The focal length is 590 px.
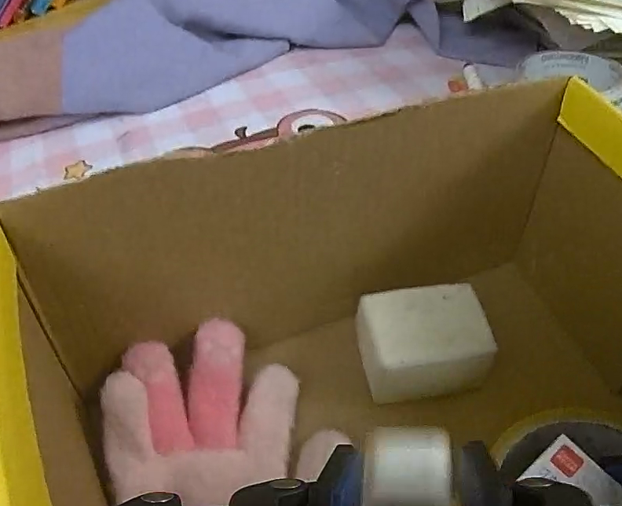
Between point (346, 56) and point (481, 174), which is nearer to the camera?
point (481, 174)

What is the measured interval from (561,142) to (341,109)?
21.1cm

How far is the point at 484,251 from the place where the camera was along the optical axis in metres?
0.288

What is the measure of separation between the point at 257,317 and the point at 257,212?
5.7 cm

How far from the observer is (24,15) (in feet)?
1.566

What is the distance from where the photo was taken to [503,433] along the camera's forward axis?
232 mm

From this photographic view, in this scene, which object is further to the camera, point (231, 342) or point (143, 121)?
point (143, 121)

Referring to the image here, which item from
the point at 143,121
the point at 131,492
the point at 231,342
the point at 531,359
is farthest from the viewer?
the point at 143,121

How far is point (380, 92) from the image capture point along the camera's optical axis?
44.4cm

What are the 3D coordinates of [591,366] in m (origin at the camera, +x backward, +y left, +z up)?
(-0.260, -0.137, -0.055)

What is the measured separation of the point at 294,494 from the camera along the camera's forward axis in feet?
0.324

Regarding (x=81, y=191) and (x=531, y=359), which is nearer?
(x=81, y=191)

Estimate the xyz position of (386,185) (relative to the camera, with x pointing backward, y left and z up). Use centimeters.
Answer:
(-23.1, -3.0, 2.7)

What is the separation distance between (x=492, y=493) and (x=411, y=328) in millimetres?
142

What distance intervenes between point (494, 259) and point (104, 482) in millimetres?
216

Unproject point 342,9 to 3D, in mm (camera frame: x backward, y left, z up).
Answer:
(-500, -22, 221)

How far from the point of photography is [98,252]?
0.638ft

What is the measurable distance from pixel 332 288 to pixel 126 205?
10.7 centimetres

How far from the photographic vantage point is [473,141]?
0.232m

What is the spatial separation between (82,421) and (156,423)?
31 mm

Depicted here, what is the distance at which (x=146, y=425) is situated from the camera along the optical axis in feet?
0.705

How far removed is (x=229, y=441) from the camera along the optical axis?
0.226m

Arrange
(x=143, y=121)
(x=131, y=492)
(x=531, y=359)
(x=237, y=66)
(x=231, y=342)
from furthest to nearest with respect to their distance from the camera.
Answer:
1. (x=237, y=66)
2. (x=143, y=121)
3. (x=531, y=359)
4. (x=231, y=342)
5. (x=131, y=492)
